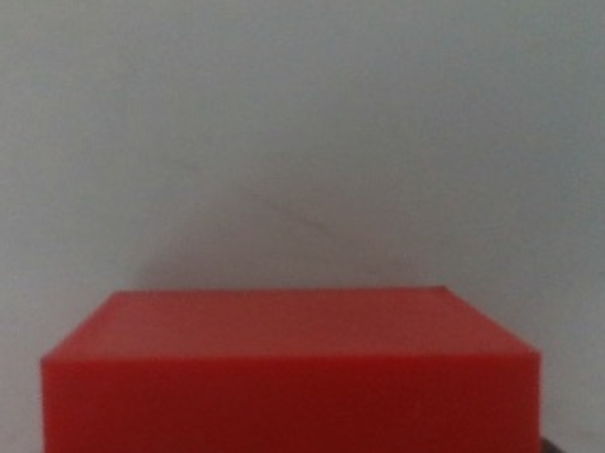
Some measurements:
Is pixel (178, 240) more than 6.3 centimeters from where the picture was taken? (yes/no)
yes
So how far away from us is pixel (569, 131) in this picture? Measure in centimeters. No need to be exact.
16 centimeters
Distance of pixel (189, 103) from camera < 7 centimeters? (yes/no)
no
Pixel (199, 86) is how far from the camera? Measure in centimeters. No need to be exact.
15 centimeters
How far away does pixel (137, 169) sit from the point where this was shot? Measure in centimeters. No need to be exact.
15 centimeters
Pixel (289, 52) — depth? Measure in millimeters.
154 millimeters
